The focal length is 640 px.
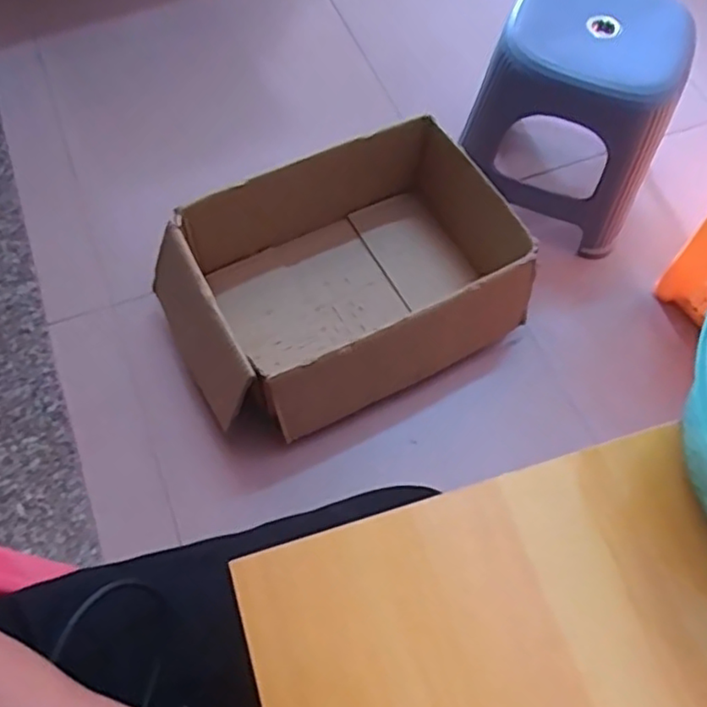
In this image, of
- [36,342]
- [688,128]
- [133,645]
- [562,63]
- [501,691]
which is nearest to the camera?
[501,691]

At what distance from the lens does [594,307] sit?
107.0cm

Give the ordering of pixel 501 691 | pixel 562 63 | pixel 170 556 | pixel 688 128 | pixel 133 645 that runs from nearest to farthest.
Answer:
1. pixel 501 691
2. pixel 133 645
3. pixel 170 556
4. pixel 562 63
5. pixel 688 128

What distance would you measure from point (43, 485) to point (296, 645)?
66.6 cm

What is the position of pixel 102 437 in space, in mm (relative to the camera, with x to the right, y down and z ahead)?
(-356, 120, 916)

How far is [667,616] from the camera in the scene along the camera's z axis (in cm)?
37.3

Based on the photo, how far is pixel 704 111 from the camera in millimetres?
1244

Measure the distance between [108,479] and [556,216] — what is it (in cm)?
79.2

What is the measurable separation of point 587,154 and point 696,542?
36.72 inches

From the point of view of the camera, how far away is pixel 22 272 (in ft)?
3.404

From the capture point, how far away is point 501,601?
365mm

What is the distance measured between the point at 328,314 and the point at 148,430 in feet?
1.045

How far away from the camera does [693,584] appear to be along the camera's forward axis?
15.08 inches

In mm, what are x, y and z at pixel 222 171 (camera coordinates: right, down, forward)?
(-359, -500, 1769)

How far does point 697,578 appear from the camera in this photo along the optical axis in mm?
385

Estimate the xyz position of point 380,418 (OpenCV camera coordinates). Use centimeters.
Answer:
(3.8, 9.3, 93.2)

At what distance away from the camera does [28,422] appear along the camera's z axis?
0.933 m

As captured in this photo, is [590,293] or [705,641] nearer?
[705,641]

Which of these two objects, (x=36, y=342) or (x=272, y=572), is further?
(x=36, y=342)

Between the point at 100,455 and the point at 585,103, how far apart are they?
2.745 ft

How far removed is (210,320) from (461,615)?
57.2 centimetres

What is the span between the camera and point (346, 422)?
91.0 centimetres

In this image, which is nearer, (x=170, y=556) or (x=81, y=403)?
(x=170, y=556)
